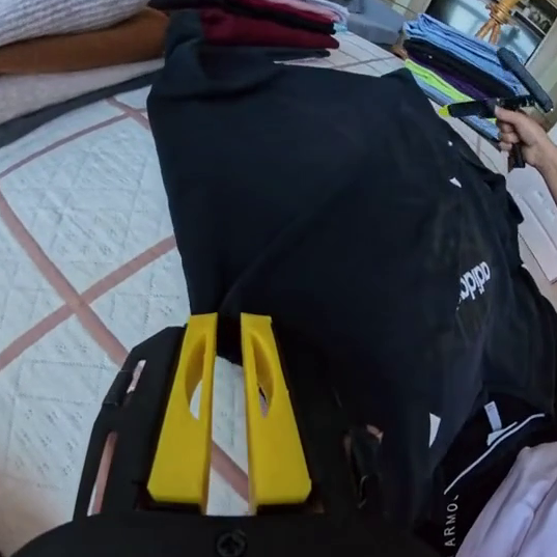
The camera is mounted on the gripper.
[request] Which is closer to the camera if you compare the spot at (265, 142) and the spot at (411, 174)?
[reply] spot at (265, 142)
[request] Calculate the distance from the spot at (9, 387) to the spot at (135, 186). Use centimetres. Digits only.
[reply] 26.4
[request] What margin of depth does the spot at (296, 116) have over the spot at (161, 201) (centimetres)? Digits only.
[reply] 15.4
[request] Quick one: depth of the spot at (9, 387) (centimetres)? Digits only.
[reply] 17.1
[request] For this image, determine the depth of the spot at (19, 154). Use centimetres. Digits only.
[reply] 29.1
